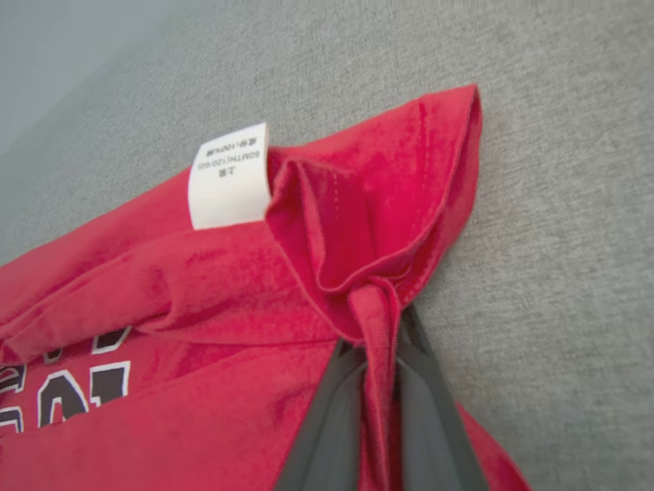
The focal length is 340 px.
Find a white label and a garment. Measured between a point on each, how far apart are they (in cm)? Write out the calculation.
White label: pixel (227, 177), depth: about 9.9 cm
Garment: pixel (146, 287), depth: about 11.2 cm
Offset in the image plane: about 4.7 cm
Depth offset = 11.2 - 9.9 = 1.3 cm
Straight-line distance = sqrt(offset in the image plane^2 + depth offset^2) = sqrt(4.7^2 + 1.3^2) = 4.9 cm
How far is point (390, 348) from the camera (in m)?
0.08
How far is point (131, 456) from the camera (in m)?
0.12
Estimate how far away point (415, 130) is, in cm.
9.8
